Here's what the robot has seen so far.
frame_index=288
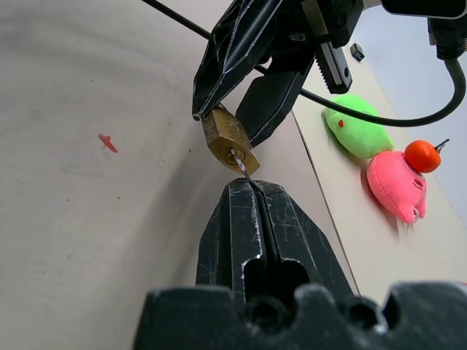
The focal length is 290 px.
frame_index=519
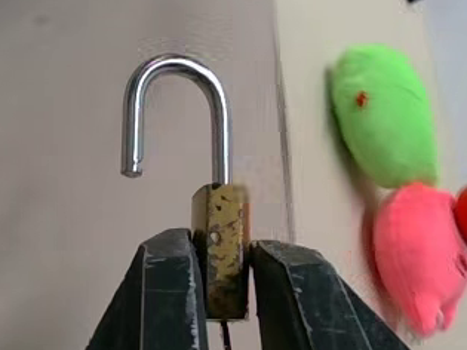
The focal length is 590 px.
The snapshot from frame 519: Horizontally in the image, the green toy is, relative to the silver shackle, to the right.
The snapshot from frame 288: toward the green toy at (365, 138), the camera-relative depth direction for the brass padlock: farther
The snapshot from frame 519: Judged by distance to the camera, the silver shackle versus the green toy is closer.
